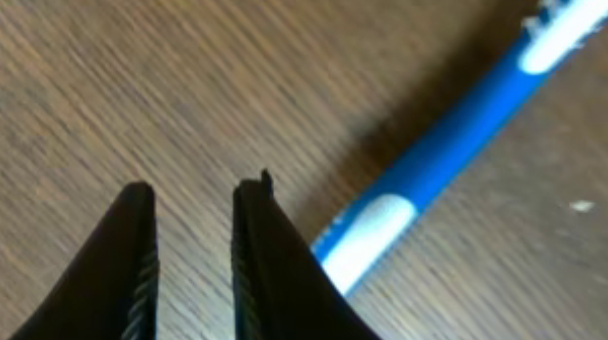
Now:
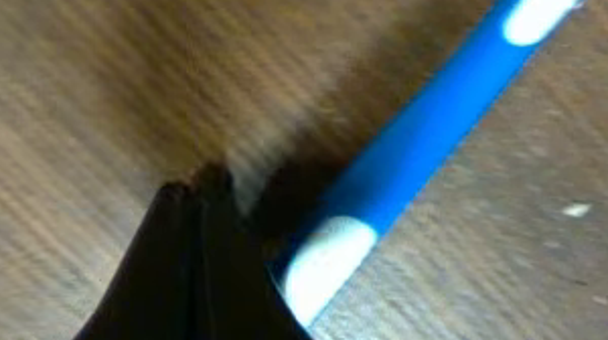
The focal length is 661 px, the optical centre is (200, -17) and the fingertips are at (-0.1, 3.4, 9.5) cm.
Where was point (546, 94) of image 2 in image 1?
[557, 112]
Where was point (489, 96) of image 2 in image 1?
[510, 110]
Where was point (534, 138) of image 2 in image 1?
[547, 147]
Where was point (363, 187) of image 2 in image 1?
[408, 174]
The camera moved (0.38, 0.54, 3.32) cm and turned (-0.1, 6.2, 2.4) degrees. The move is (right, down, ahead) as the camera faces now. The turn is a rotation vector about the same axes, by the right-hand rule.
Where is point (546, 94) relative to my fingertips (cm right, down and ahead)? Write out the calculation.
Match in image 1: (557, 112)
Lens distortion: small
Without the rotation = (557, 112) rotated by (0.1, -6.2, -2.4) degrees = (474, 92)
Parallax in x = 474 − 546 = -72 px
Pixels from centre = 474 − 200 = 274 px
Depth = (focal length × move right − pixels from centre × move ahead) ÷ parallax = (661 × 0.38 − 274 × 3.32) ÷ (-72) = (251.18 − 909.68) ÷ (-72) = -658.5 ÷ (-72) = 9.1 cm
Right of the camera = (x − centre x) × depth ÷ focal length = (546 − 200) × 9.1 ÷ 661 = 4.8 cm
Down from the camera = (y − centre y) × depth ÷ focal length = (94 − (-17)) × 9.1 ÷ 661 = 1.5 cm
From the fingertips = (right, down, depth) − fingertips = (4.8, 1.5, 9.1) − (-0.1, 3.4, 9.5) = (4.9, -1.9, -0.4) cm
Is that point where the fingertips would close? no
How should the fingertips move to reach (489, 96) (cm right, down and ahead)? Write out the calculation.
Match in image 1: (510, 110)
Lens distortion: small
Without the rotation = (510, 110) rotated by (0.1, -6.2, -2.4) degrees = (431, 92)
Parallax in x = 431 − 489 = -58 px
Pixels from centre = 431 − 200 = 231 px
Depth = (focal length × move right − pixels from centre × move ahead) ÷ parallax = (661 × 0.38 − 231 × 3.32) ÷ (-58) = (251.18 − 766.92) ÷ (-58) = -515.74 ÷ (-58) = 8.9 cm
Right of the camera = (x − centre x) × depth ÷ focal length = (489 − 200) × 8.9 ÷ 661 = 3.9 cm
Down from the camera = (y − centre y) × depth ÷ focal length = (96 − (-17)) × 8.9 ÷ 661 = 1.5 cm
From the fingertips = (right, down, depth) − fingertips = (3.9, 1.5, 8.9) − (-0.1, 3.4, 9.5) = (4.0, -1.9, -0.6) cm
Is that point where the fingertips would close? no
